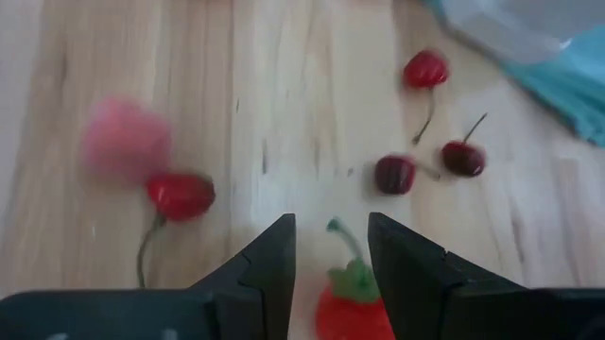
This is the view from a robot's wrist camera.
Q1. Lateral offset direction of the small red cherry at pixel (181, 194) relative to the TCP: left or right?
A1. Left

Q2. How much does the wrist need to advance for the fingertips to be even with the teal cloth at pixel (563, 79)?
A2. 131 mm

Q3. Horizontal alignment with the teal cloth requires moving which way, left or right?
A3. Right

Q4. Distance the end effector must still advance to come level with the small red cherry at pixel (181, 194)?
A4. 8 mm

